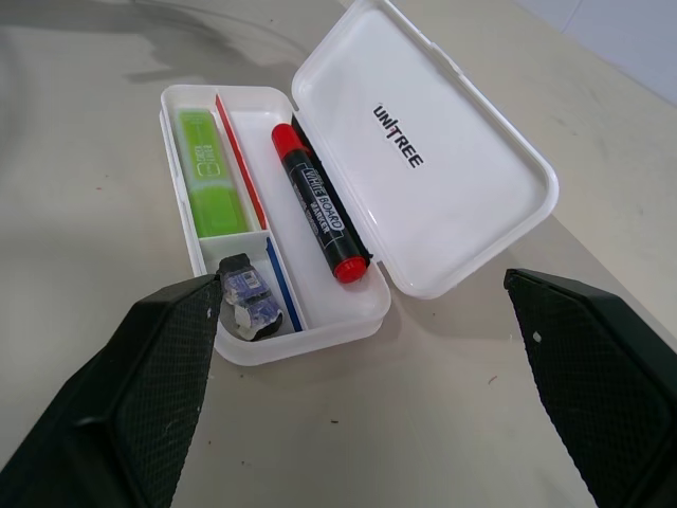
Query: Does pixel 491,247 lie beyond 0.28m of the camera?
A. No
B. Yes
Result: A. No
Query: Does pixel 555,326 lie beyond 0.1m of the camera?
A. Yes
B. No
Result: B. No
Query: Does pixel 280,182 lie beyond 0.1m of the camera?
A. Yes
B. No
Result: A. Yes
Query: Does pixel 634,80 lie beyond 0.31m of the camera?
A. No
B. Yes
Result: B. Yes
